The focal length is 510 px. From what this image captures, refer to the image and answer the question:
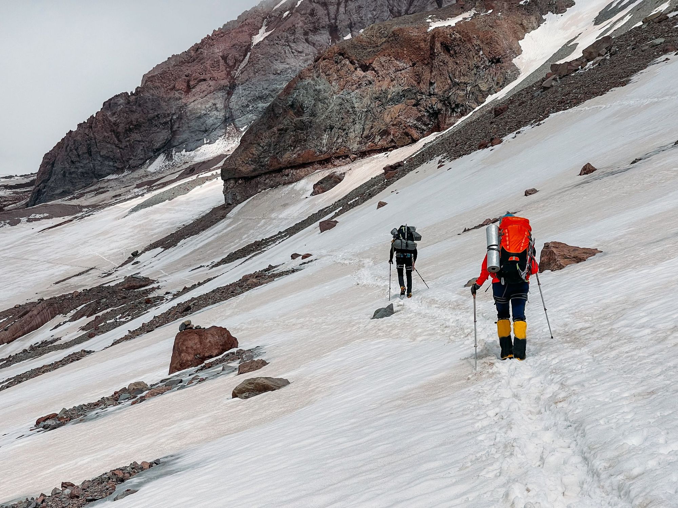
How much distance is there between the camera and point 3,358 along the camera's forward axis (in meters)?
35.4

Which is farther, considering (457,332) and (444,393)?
(457,332)

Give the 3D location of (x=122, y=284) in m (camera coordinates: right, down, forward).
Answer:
(-19.28, 2.74, 45.22)

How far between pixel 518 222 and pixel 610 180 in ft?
38.7

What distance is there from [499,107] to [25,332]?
41.3m

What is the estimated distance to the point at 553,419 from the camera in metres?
4.75

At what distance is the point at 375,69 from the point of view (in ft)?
192

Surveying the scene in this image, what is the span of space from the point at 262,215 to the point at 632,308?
52098 mm

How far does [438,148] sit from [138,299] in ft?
87.3

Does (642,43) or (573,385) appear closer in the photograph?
(573,385)

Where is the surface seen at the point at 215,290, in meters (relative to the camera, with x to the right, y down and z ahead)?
(-6.69, 1.97, 27.36)

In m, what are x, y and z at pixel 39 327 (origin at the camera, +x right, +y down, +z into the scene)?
(-23.53, 5.77, 39.88)

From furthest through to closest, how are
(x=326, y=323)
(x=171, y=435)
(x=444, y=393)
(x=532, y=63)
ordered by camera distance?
(x=532, y=63) → (x=326, y=323) → (x=171, y=435) → (x=444, y=393)

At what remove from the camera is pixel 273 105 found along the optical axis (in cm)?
6356

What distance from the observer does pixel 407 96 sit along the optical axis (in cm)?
5809

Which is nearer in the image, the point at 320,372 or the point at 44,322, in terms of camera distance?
the point at 320,372

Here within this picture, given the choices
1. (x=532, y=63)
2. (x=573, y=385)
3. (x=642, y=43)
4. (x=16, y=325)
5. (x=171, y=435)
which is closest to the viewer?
(x=573, y=385)

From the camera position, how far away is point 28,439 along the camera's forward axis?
11.7 m

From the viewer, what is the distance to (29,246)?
7200 centimetres

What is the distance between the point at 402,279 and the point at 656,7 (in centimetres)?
4224

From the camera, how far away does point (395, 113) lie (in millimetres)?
57969

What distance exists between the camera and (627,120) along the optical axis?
23.2 metres

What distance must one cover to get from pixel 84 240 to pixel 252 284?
55818 millimetres
